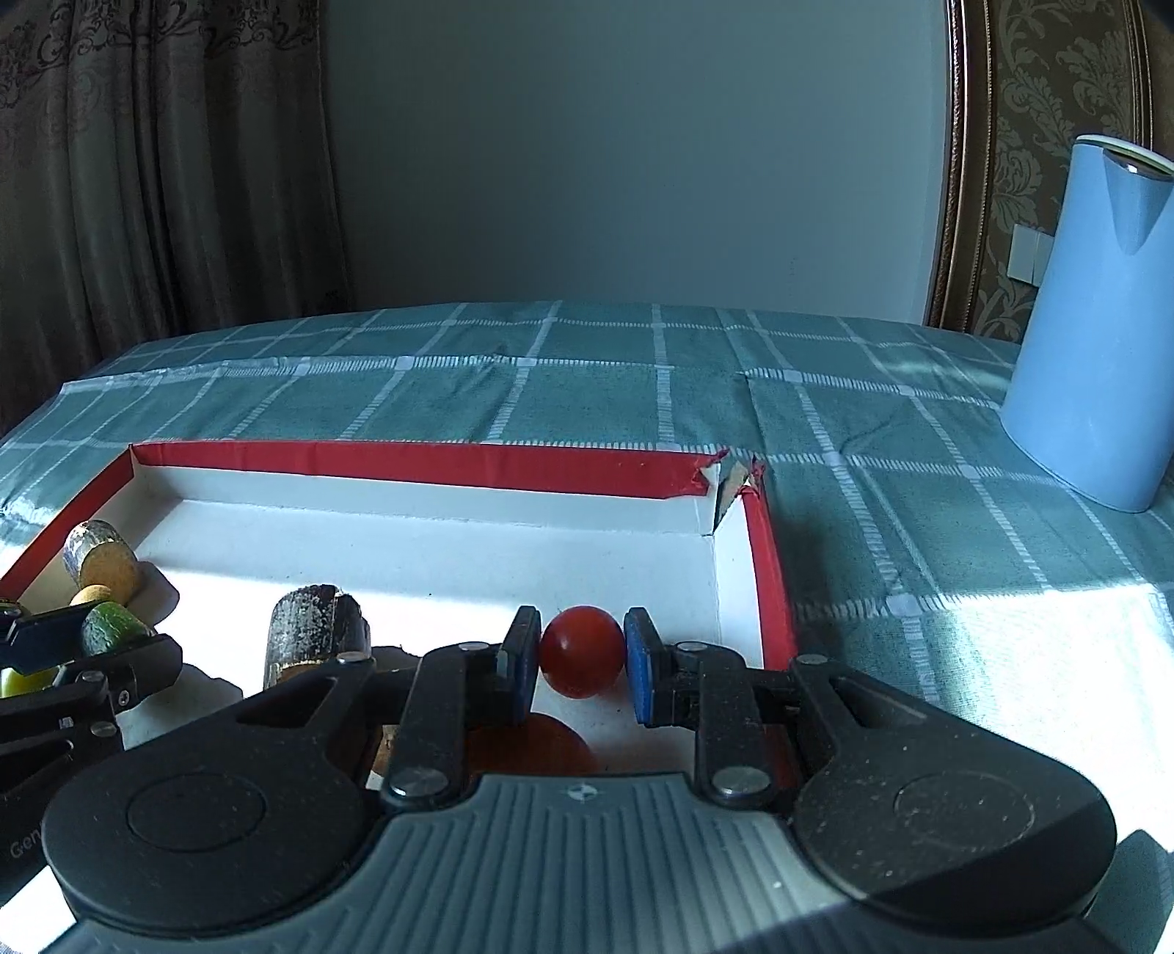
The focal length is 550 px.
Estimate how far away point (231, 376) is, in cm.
38.5
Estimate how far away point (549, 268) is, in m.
1.011
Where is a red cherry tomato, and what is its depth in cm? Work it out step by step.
Position in the image: (580, 650)
Edge pixels: (562, 612), (602, 691)
Span in the image = sqrt((602 - 562)^2 + (691 - 612)^2) = 89 px
Physical span ≈ 2.2 cm
Depth = focal length * physical span / span in the image = 550 * 2.2 / 89 = 13.6 cm
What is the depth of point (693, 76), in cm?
71.5
